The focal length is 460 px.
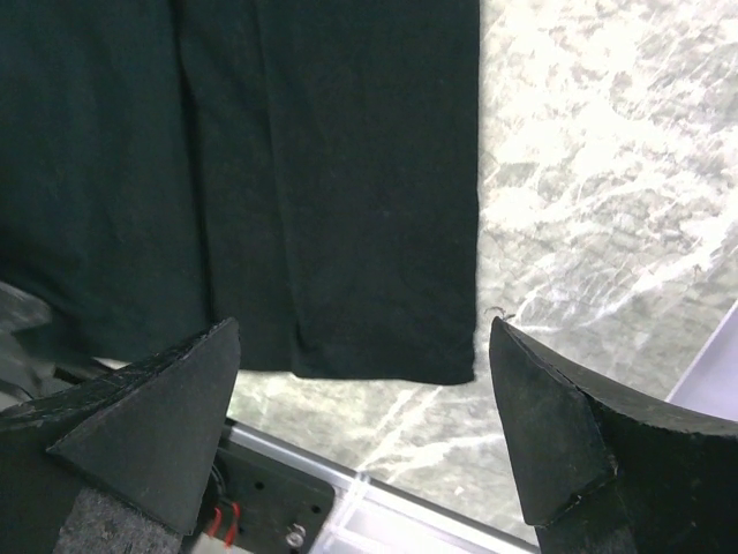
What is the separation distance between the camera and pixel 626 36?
223mm

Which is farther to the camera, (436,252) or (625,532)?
(436,252)

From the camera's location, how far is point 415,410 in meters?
0.284

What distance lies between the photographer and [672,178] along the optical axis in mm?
239

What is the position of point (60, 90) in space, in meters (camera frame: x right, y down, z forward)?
(-0.170, -0.099, 0.240)

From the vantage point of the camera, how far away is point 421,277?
10.00 inches

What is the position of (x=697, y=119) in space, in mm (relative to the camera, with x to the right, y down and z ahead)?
(164, -80, 231)

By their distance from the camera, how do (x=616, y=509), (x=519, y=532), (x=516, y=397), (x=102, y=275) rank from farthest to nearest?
(x=519, y=532) > (x=102, y=275) > (x=516, y=397) > (x=616, y=509)

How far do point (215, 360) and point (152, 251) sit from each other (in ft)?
0.526

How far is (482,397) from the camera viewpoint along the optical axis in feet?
0.915

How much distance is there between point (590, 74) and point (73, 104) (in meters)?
0.273

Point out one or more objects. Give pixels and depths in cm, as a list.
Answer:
- tabletop [600,173]: 24.1 cm
- t-shirt [323,173]: 24.1 cm

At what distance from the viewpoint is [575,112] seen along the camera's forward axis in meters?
0.233

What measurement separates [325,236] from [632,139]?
170 mm

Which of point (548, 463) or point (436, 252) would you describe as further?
point (436, 252)

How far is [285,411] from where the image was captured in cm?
28.9

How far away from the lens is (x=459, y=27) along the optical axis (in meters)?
0.221

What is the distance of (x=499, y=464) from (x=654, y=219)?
0.573 feet
